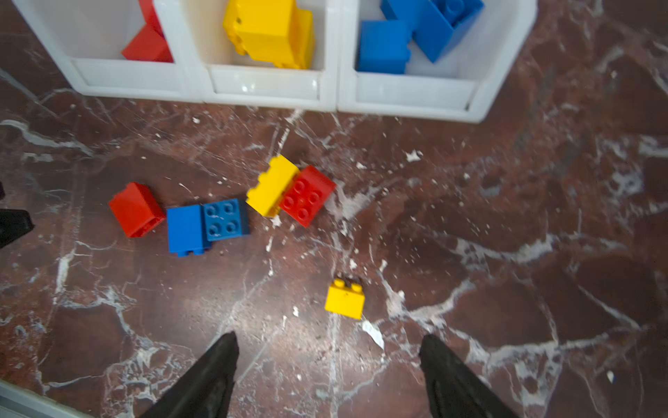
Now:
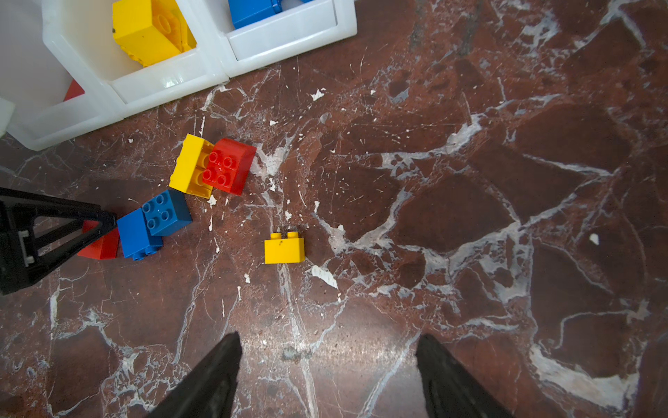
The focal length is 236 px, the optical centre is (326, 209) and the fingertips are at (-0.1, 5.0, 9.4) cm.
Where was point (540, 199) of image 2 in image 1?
[580, 329]
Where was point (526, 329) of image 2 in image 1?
out of view
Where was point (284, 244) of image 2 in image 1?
[348, 297]
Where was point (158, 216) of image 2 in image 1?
[220, 223]
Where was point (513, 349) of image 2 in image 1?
out of view
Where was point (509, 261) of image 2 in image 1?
[539, 372]
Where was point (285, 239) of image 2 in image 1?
[351, 293]
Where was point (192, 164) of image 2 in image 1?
[277, 189]
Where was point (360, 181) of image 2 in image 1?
[431, 257]
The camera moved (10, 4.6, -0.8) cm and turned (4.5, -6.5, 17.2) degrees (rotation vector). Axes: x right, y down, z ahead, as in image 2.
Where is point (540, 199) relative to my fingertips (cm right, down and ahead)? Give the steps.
Same point in image 1: (580, 329)
Lens distortion: small
Without the rotation = (580, 329) rotated by (-4.5, 6.5, -17.2) degrees = (691, 272)
Shift in x = 691 − 540 = 151 px
Pixels from centre = 691 − 326 = 365 px
Depth = (focal length × move right − pixels from centre × move ahead) ÷ shift = (236 × 10 − 365 × (-0.8)) ÷ 151 = (2360 − (-292)) ÷ 151 = 2652 ÷ 151 = 17.6 cm
Right of the camera = (x − centre x) × depth ÷ focal length = (540 − 326) × 17.6 ÷ 236 = 16.0 cm
Down from the camera = (y − centre y) × depth ÷ focal length = (199 − 209) × 17.6 ÷ 236 = -0.7 cm
Offset = (right, down, depth) − fingertips = (16.0, -0.7, 17.6) − (-0.1, 5.0, 9.4) = (16.1, -5.7, 8.2) cm
Between the fingers? no
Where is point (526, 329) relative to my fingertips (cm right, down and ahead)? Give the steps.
Same point in image 1: out of view, so can't triangulate
Depth by eye ≈ 17.3 cm
Right of the camera ≈ 14.8 cm
Down from the camera ≈ 8.2 cm
Offset = (right, down, depth) − fingertips = (14.8, 8.2, 17.3) − (-0.1, 5.0, 9.4) = (14.9, 3.2, 7.9) cm
Between the fingers? no
